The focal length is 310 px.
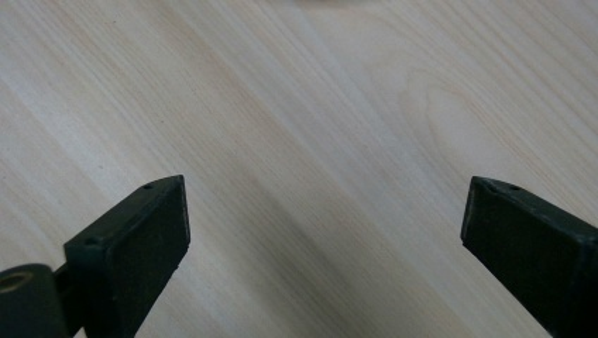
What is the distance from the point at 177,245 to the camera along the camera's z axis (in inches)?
3.23

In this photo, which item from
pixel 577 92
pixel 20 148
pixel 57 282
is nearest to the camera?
pixel 57 282

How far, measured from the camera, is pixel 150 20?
14.5 centimetres

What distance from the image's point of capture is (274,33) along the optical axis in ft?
0.490

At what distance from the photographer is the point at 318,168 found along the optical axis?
143mm

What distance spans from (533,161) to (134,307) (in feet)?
0.590

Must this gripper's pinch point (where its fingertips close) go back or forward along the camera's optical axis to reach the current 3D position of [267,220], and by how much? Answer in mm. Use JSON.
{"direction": "forward", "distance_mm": 26}

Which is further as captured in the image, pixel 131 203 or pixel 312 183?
pixel 312 183

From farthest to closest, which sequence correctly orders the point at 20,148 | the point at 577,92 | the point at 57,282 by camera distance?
the point at 577,92, the point at 20,148, the point at 57,282

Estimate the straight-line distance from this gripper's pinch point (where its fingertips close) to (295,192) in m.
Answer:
0.031

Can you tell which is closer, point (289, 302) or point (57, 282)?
point (57, 282)

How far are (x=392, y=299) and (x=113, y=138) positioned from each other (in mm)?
145

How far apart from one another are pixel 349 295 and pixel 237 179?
0.237 feet

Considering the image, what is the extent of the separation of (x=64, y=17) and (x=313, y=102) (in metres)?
0.123

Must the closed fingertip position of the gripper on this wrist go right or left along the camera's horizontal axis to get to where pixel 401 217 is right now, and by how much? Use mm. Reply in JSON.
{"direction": "right", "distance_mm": 39}

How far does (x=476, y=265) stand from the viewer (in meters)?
0.144

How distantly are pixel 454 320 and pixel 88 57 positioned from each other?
208mm

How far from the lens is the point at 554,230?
0.064 metres

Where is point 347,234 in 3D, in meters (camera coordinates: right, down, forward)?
(0.023, 0.030, 0.141)

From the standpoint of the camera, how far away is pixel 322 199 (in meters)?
0.142

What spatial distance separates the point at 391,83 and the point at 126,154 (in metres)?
0.129

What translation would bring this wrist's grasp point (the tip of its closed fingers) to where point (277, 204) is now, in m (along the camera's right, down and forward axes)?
(-0.019, 0.010, 0.027)

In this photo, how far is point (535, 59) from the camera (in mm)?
160

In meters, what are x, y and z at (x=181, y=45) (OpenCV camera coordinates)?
(-0.056, -0.058, 0.145)

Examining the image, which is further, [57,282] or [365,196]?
[365,196]

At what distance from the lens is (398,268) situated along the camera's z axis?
141mm

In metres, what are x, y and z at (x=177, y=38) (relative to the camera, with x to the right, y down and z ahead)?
(-0.058, -0.062, 0.145)
